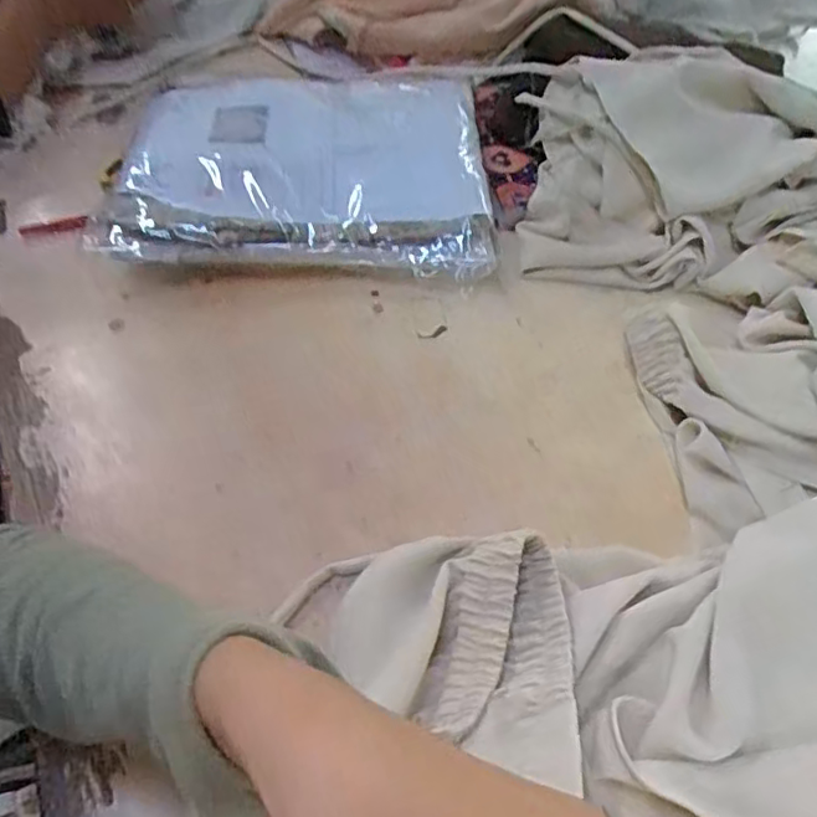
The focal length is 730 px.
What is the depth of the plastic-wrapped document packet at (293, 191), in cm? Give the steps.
Edges: (91, 216), (493, 216)
Actual size ≈ 33.7 cm
Size in pixels = 493 - 91 = 402 px
Distance from the camera = focal length * actual size / size in pixels = 730 * 33.7 / 402 = 61.2 cm
